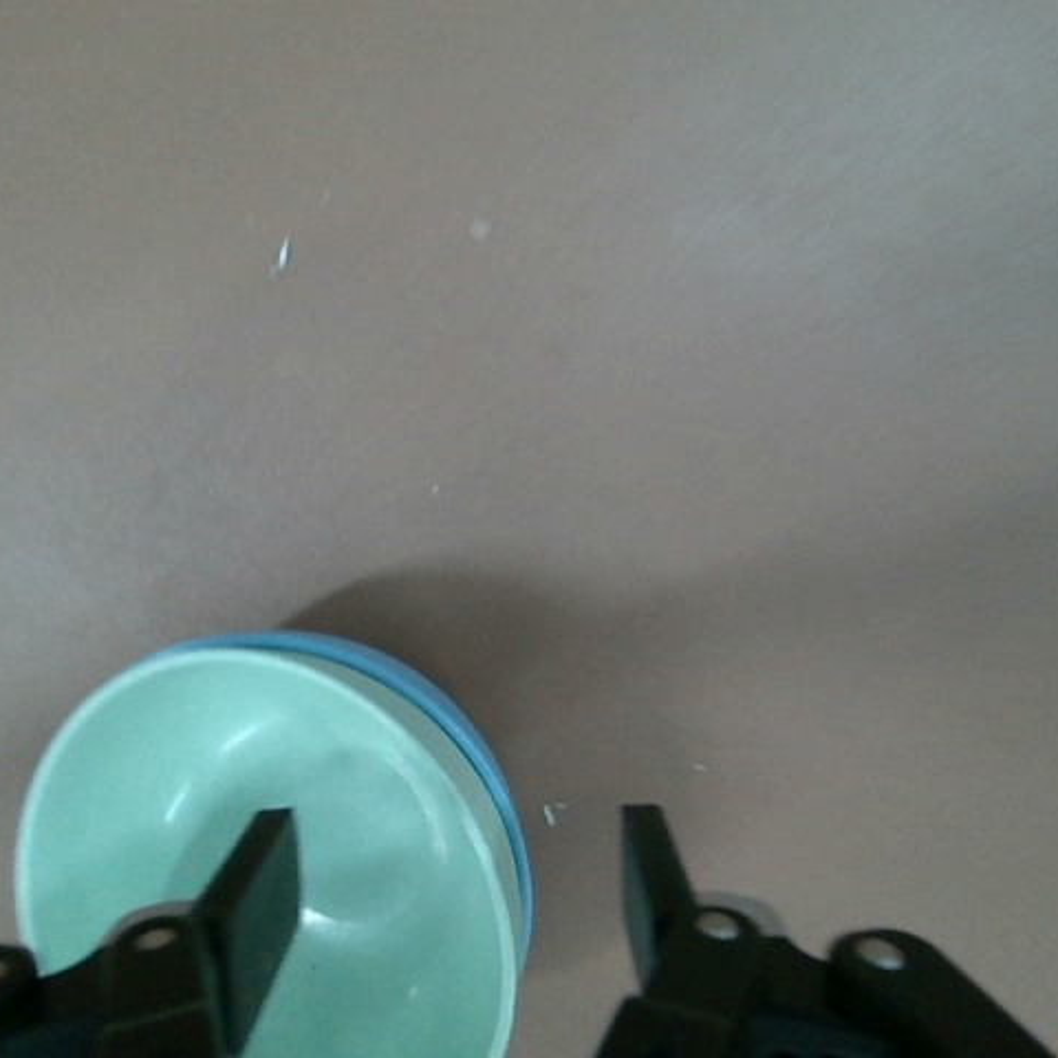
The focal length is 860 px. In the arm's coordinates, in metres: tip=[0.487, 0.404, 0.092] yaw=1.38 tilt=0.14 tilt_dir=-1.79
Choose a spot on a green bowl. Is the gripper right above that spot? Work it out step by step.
Green bowl: at (197, 739)
Where the gripper would land: (472, 807)
Error right in the picture ~ -0.081 m
Error up in the picture ~ -0.001 m
Picture right, in the arm's axes = (cos(yaw), sin(yaw)) = (cos(1.38), sin(1.38)) = (0.190, 0.982)
Picture up, in the arm's axes = (-sin(yaw), cos(yaw)) = (-0.982, 0.190)
Move = error right * picture right + error up * picture up = -0.081 * (0.190, 0.982) + (-0.001) * (-0.982, 0.190) = (-0.014, -0.080) m
Goal = tip + move = (0.487, 0.404) + (-0.014, -0.080) = (0.473, 0.324) m
Length of the move = sqrt((-0.014)**2 + (-0.080)**2) = 0.081 m
Lined up (within 0.02 m)? 0.081 >= 0.02, so no
